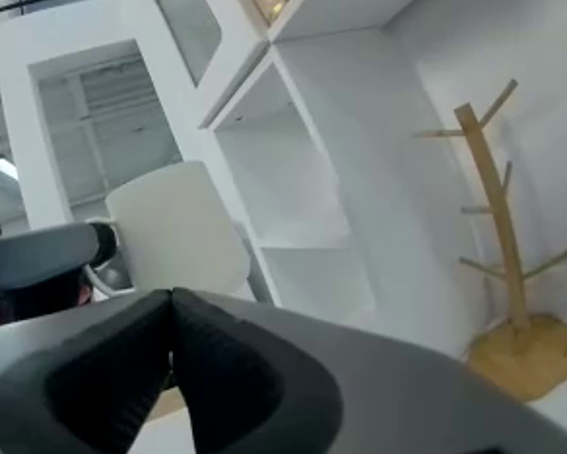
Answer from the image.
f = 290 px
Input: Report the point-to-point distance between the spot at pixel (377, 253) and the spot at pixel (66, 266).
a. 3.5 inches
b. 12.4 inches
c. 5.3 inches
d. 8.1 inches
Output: b
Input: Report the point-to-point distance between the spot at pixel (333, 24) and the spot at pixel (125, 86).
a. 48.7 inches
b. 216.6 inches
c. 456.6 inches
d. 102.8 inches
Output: d
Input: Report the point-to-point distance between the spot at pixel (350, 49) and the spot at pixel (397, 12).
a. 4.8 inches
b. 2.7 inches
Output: a
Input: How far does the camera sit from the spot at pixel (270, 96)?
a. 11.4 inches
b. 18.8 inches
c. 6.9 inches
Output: b
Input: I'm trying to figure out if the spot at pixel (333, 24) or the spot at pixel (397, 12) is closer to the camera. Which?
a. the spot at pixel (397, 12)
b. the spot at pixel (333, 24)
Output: b
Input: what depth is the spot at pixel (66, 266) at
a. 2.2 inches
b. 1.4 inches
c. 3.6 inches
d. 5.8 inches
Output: d
